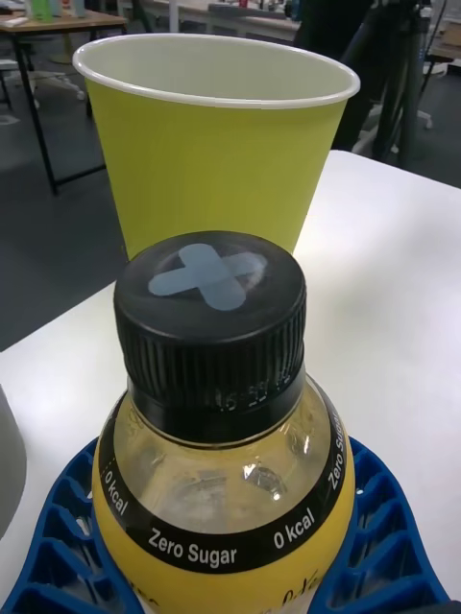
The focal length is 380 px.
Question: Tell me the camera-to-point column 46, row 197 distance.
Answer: 1.93 m.

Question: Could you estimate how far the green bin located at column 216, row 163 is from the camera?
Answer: 0.24 m.

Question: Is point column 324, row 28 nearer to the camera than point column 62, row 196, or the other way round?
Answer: Point column 324, row 28.

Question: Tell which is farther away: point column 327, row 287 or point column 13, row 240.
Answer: Point column 13, row 240.

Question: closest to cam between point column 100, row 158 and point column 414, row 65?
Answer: Point column 414, row 65.

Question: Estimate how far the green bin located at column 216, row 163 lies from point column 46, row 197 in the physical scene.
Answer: 1.99 m.

